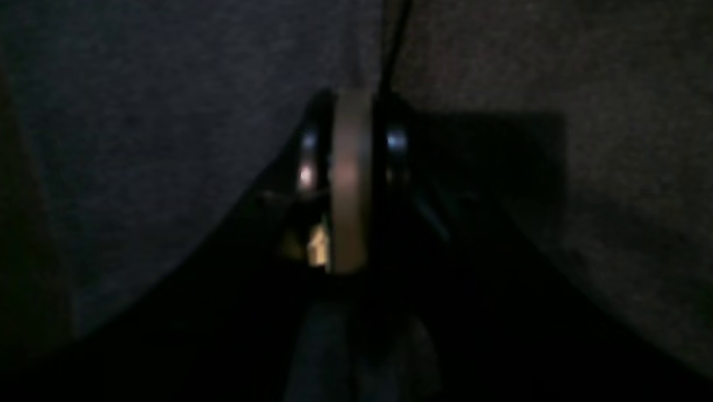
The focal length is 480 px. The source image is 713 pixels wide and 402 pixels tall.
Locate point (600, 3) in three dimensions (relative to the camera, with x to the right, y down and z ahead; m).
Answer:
(0.052, -0.042, 0.097)

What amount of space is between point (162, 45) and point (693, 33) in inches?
4.80

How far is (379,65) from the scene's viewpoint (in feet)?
0.36

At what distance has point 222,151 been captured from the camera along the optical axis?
124 mm

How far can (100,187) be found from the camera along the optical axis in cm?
13.4

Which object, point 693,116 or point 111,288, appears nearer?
point 693,116

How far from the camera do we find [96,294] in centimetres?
14.3

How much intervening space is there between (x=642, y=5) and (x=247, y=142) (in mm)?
95

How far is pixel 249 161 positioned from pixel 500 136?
0.205 ft

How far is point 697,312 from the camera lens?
0.11 metres

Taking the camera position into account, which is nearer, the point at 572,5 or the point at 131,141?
the point at 572,5

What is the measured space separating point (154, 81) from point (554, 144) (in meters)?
0.10

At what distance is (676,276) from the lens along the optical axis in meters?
0.11

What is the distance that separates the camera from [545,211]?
4.36 inches

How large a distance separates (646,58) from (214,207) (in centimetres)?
10.8

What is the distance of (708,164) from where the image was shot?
0.10m

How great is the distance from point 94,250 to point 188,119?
0.05 m

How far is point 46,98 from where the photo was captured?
131mm

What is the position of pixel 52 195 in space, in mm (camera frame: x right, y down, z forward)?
(-87, -2, 138)

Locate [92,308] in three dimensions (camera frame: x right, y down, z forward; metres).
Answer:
(-0.078, 0.031, 0.145)
